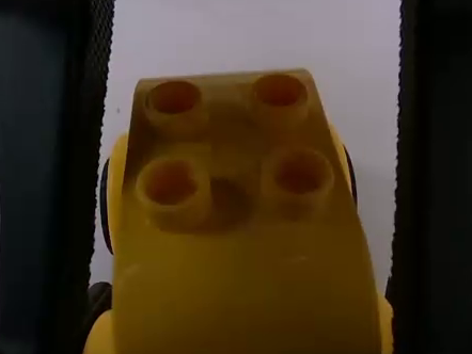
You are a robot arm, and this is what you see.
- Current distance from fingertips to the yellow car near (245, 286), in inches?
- The fingertips are 1.6 inches from the yellow car near (245, 286).
